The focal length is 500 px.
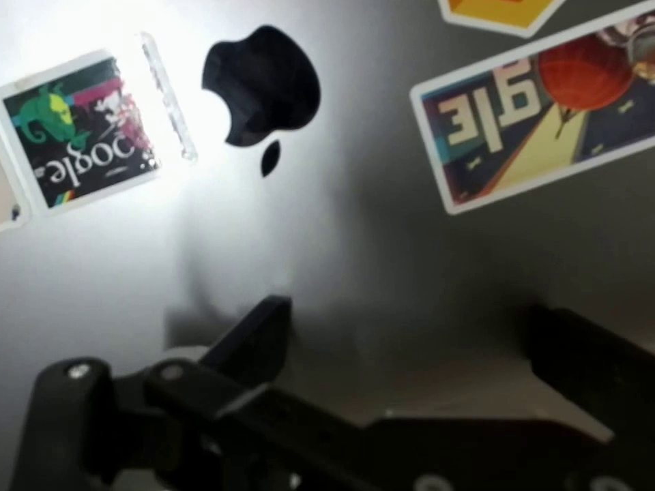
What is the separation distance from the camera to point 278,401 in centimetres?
9.1

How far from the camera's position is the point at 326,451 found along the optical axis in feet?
0.262

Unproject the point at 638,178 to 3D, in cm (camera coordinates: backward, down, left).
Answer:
(-15.6, -2.1, -9.5)

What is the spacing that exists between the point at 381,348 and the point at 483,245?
0.153 ft

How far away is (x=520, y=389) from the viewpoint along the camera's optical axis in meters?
0.166

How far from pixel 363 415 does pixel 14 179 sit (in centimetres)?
13.6

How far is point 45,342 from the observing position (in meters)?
0.164

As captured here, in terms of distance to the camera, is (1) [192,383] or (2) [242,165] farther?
(2) [242,165]

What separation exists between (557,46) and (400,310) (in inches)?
3.62

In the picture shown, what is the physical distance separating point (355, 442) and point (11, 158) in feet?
0.459

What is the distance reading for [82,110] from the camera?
152mm

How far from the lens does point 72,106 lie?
15.2 centimetres

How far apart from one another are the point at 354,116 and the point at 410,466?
0.107 meters

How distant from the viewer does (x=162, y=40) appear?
14.9 centimetres

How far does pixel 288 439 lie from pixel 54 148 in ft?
0.400

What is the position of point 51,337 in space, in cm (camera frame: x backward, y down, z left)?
(-16.4, 3.1, 9.2)

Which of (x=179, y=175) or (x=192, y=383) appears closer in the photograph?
(x=192, y=383)

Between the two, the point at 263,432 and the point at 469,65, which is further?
the point at 469,65

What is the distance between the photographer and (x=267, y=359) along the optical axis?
5.73 inches

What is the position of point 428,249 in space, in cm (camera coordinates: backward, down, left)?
(-16.0, 0.1, -3.2)

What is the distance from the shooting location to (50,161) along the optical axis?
0.154 m
